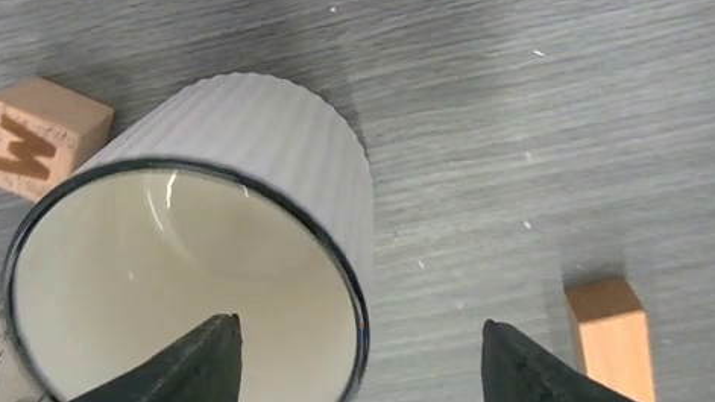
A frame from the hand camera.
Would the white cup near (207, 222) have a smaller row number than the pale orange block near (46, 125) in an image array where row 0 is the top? No.
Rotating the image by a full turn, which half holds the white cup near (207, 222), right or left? Left.
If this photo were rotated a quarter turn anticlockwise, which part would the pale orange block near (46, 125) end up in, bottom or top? Bottom.
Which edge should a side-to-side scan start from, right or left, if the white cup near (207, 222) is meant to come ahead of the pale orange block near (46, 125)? Right.
